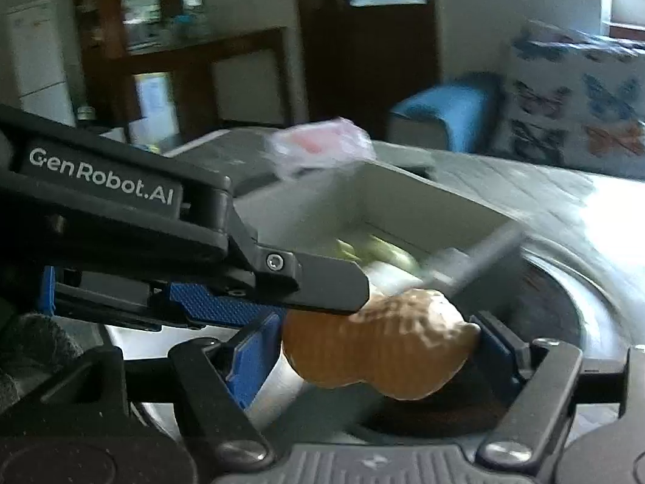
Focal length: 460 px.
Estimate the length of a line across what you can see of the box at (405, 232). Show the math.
Real span ≈ 22.3 cm
Edges: (272, 185), (522, 275)
Span in pixels = √((522 - 272)² + (275 - 185)²) = 266 px
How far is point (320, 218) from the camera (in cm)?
42.8
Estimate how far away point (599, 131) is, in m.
1.389
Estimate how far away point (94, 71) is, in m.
3.777
